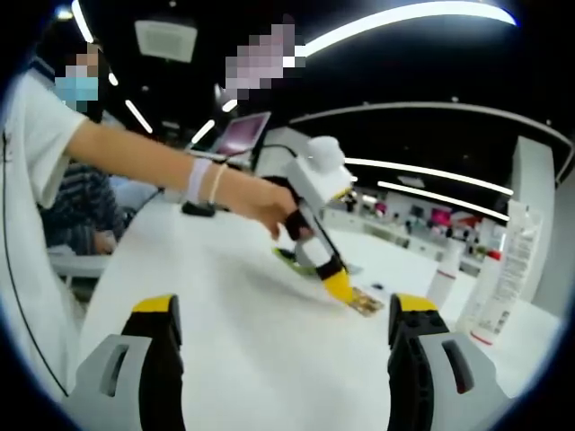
[INFO] depth at pixel x=139, y=236: 238 mm
[INFO] larger camera distance pixel x=299, y=301 or pixel x=371, y=277: pixel x=371, y=277
[INFO] distance from pixel x=330, y=112 to pixel x=139, y=236: 3815 mm
[INFO] pixel x=385, y=65 depth (from camera): 1683 mm
[INFO] measured depth of pixel x=263, y=281: 242 mm
[INFO] more distant of pixel x=243, y=120 / pixel x=330, y=112: pixel x=330, y=112
